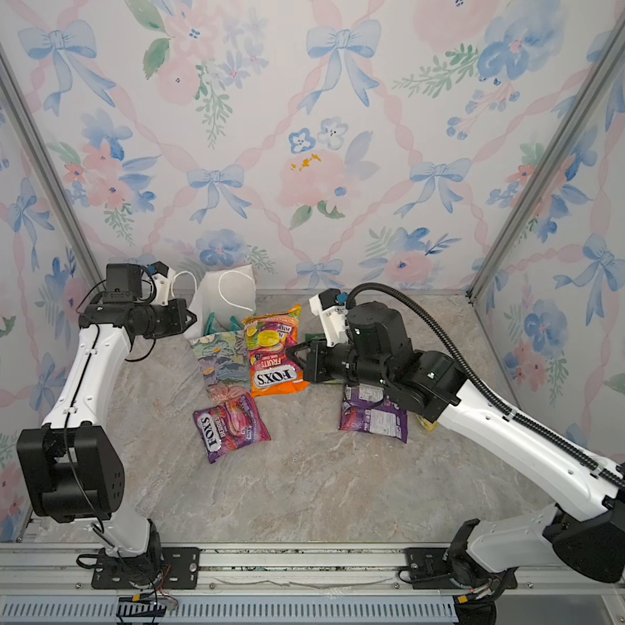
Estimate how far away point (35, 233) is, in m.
0.926
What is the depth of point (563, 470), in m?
0.422
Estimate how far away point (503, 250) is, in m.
1.098
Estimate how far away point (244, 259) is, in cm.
118.2
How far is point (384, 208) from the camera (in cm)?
104.9
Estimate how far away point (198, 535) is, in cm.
79.6
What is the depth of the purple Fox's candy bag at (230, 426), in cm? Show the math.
Edges: (221, 402), (240, 449)
Real span: about 12.1 cm
Span in pixels = sqrt((240 - 221)^2 + (449 - 402)^2) = 51 px
Focal length: about 390 px
Depth = focal length * real span / span in pixels = 390 * 12.1 / 51 = 92.5 cm
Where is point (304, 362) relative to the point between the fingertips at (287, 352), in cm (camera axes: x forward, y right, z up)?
-2.5, 2.8, -1.7
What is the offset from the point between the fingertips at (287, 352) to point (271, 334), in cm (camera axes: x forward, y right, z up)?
1.7, -3.0, 3.2
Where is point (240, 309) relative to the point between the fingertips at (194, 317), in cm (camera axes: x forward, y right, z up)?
-1.7, 10.2, 1.8
